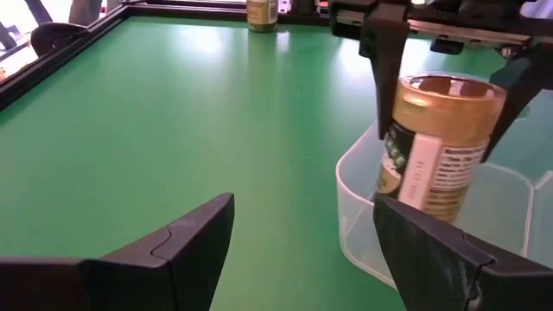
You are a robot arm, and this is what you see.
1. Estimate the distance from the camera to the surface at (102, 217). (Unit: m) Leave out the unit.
0.232
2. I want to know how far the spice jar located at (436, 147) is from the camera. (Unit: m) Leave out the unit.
0.165
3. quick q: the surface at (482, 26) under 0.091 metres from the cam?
no
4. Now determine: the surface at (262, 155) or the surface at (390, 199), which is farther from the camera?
surface at (262, 155)
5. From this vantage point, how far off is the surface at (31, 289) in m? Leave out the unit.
0.035
